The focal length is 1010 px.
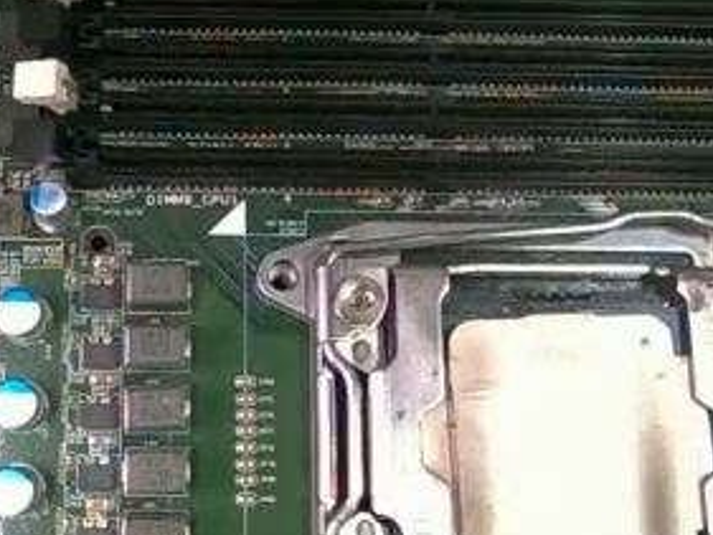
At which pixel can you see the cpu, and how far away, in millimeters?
(567, 444), 172 millimeters

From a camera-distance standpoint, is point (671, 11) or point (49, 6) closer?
point (49, 6)

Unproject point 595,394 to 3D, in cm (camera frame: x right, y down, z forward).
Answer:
(3.9, 2.1, 17.4)

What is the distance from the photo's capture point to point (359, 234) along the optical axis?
0.592 ft

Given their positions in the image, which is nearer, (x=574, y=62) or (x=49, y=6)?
(x=49, y=6)

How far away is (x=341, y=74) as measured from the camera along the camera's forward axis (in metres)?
0.185

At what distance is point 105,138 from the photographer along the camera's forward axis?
17.5 cm

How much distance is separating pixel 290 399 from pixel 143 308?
0.030 metres

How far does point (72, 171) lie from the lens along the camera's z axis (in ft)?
0.551

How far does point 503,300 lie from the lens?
179 mm

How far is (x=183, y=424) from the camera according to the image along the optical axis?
164mm

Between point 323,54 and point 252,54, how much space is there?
1.3 cm

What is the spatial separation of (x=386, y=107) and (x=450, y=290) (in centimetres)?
3.5

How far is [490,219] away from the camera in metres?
0.185

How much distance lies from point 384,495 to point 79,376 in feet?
0.181

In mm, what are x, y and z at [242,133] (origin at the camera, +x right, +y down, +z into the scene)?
(-21, -25, 181)

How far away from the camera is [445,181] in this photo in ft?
0.608
